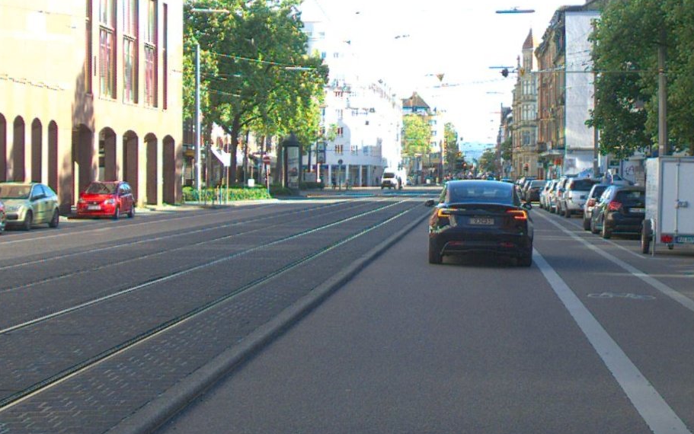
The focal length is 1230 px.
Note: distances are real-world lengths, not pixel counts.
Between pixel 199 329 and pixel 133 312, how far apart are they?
1.80m

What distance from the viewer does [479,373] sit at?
9893 mm

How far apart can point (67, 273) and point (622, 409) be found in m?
12.9

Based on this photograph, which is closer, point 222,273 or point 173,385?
point 173,385

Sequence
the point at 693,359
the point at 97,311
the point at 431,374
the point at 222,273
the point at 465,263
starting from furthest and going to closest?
the point at 465,263, the point at 222,273, the point at 97,311, the point at 693,359, the point at 431,374

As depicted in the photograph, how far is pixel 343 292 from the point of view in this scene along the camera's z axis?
1663 cm

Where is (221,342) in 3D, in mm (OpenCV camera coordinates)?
(-1105, 1052, 11018)

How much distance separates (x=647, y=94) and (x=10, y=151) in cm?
2881

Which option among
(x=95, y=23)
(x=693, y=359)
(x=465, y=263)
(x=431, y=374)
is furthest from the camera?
(x=95, y=23)

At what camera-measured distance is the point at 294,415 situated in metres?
8.00

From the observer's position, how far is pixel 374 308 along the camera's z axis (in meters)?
14.6

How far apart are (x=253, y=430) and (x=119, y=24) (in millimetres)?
52295

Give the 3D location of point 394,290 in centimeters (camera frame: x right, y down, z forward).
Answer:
(66, 97, 1715)

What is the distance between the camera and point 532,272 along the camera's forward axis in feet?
68.5

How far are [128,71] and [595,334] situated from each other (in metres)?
50.6

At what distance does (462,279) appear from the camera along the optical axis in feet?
63.4

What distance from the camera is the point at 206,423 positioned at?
7734mm

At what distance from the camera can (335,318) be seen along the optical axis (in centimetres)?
1359

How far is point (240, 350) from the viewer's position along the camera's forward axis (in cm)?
1045

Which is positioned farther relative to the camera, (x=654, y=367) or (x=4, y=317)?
(x=4, y=317)

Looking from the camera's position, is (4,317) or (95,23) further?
(95,23)

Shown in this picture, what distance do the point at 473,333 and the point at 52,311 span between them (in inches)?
186

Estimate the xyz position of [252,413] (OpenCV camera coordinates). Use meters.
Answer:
(-0.60, 1.21, 8.05)
